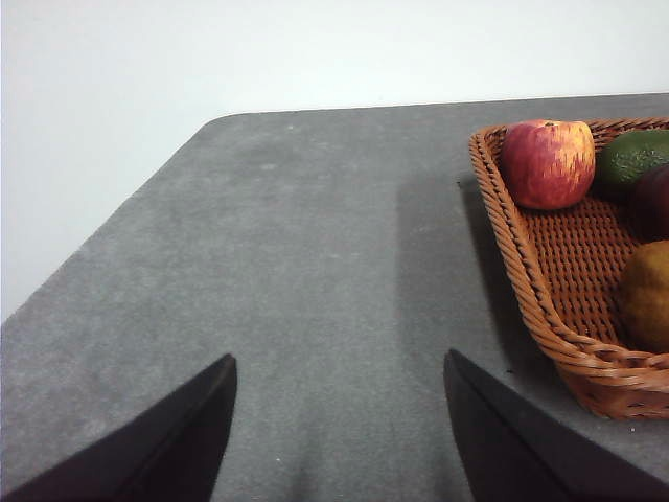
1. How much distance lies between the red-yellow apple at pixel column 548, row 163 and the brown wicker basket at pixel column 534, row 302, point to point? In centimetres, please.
Roughly 17.1 cm.
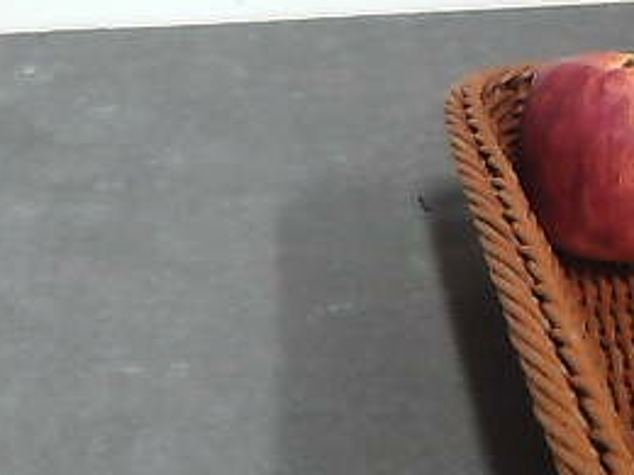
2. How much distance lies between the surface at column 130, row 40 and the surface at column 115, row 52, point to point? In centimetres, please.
Roughly 2.3 cm.
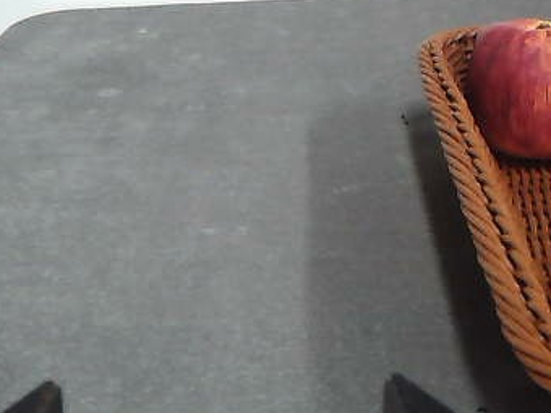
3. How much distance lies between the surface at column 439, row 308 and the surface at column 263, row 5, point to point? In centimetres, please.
Roughly 46.6 cm.
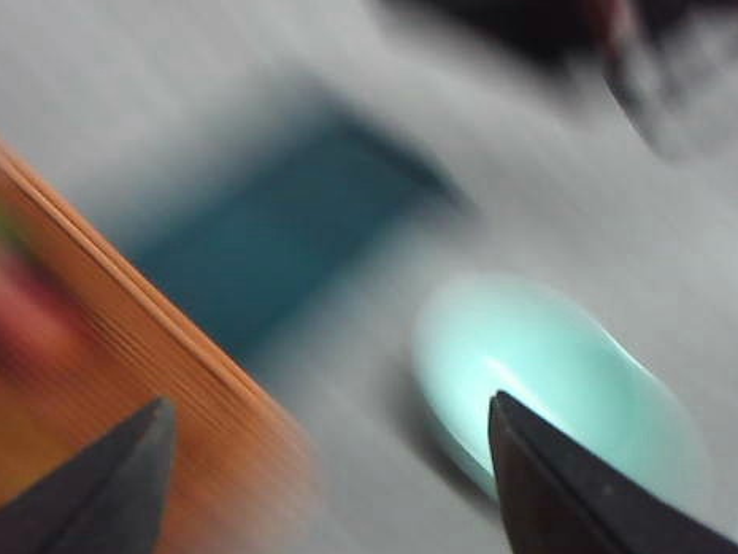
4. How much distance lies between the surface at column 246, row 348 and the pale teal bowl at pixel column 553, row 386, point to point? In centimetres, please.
Roughly 19.2 cm.
